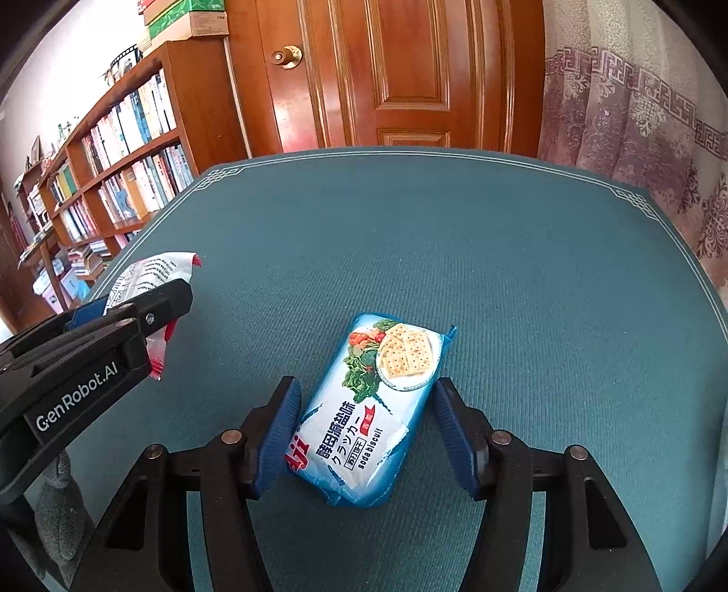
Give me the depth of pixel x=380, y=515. The depth is 9.1 centimeters.
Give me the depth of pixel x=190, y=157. The depth is 53.1 centimeters.
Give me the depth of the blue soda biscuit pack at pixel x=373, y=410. The depth is 10.1 centimeters.
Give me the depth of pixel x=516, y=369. The depth is 12.7 centimeters.
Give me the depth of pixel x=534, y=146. The depth is 55.4 centimeters.
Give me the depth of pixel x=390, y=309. The depth is 16.2 centimeters.
